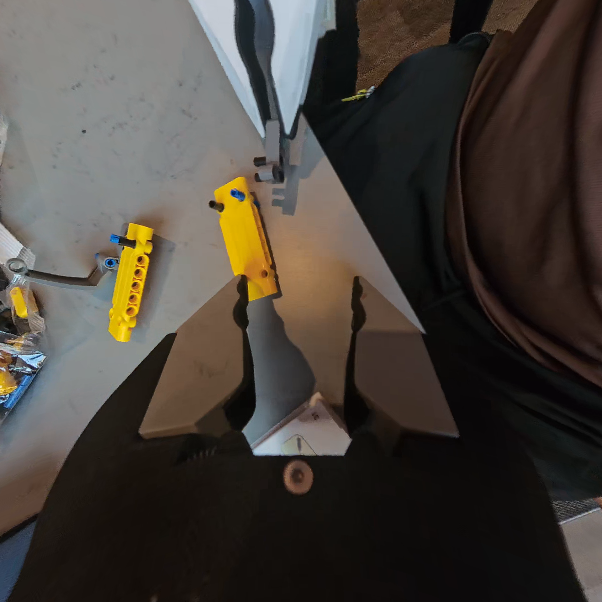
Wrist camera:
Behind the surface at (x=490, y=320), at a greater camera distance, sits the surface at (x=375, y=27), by 65 centimetres.
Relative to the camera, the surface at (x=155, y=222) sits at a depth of 18 centimetres.
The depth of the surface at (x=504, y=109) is 17 centimetres.
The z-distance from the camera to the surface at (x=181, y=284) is 17 centimetres.
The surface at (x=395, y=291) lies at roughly 15 centimetres from the camera.
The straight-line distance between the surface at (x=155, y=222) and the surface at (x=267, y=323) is 11 centimetres.
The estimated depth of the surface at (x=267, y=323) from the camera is 16 centimetres.
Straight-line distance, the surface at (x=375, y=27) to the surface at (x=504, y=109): 108 centimetres.
